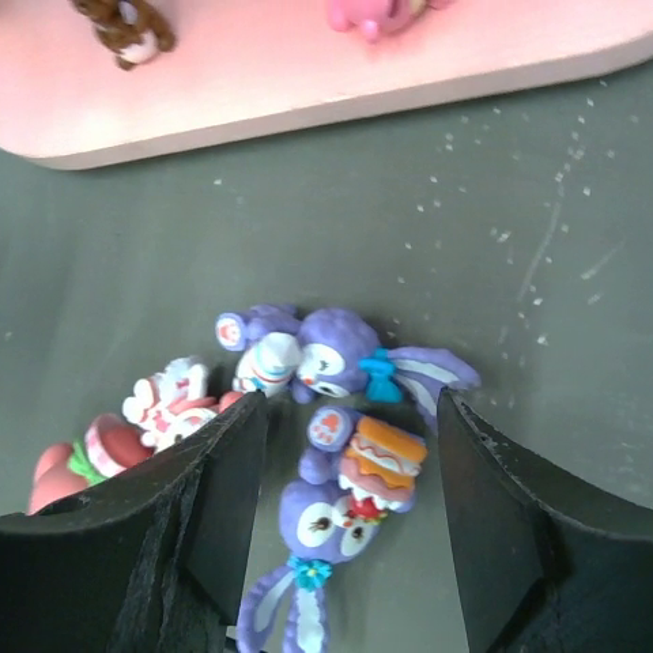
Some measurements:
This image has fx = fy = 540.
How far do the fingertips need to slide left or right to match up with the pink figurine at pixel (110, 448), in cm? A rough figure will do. left: 10cm
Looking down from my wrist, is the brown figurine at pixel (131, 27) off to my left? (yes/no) yes
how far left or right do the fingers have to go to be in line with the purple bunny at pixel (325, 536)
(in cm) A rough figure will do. left: 1cm
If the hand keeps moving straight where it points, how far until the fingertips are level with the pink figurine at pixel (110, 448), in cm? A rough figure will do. 2cm
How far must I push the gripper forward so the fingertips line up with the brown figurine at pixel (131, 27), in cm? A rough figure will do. 15cm
